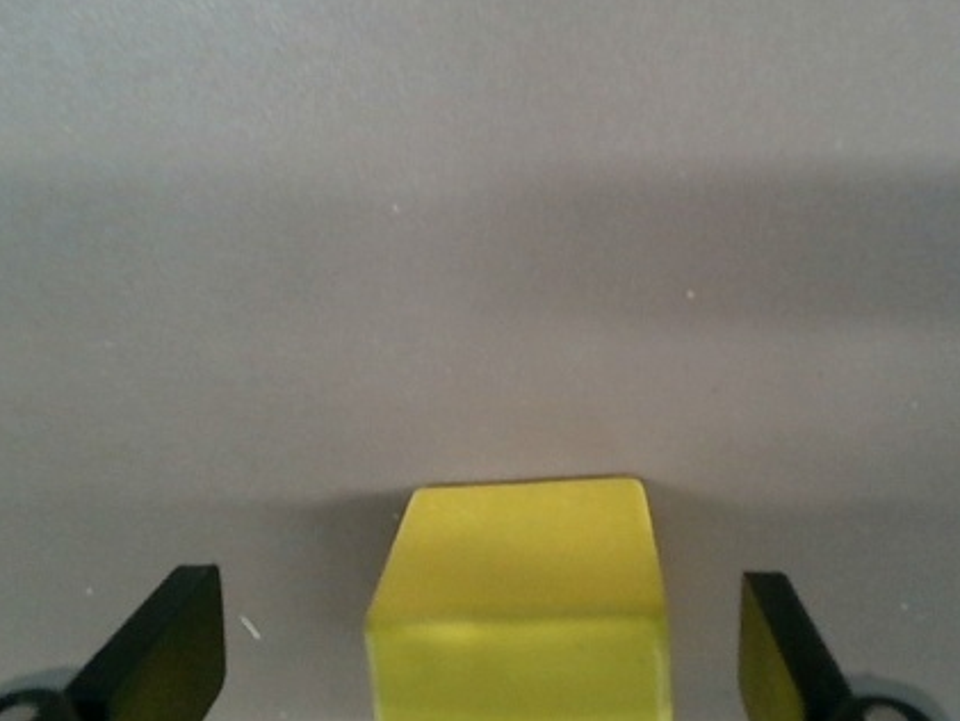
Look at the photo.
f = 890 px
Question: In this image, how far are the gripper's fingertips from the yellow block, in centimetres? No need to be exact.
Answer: 2 cm

